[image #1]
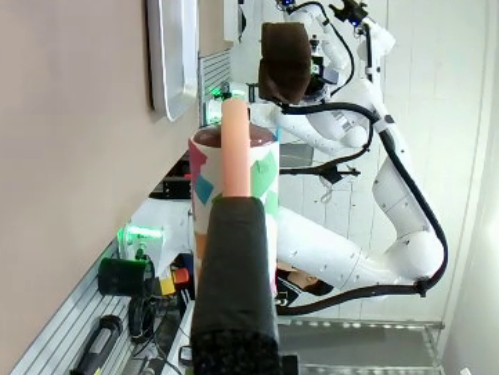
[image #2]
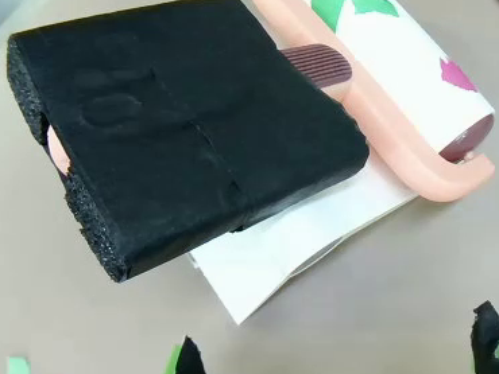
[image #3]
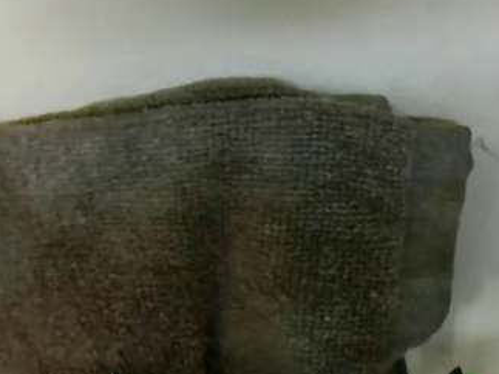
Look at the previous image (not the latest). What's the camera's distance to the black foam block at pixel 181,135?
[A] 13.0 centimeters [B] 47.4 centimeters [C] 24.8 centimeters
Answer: A
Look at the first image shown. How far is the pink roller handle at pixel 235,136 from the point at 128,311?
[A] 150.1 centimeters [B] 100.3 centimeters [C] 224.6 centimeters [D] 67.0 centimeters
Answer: B
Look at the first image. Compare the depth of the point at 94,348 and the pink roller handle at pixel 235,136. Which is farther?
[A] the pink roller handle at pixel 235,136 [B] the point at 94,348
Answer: B
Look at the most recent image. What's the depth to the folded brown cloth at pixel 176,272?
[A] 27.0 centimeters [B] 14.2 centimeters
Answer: B
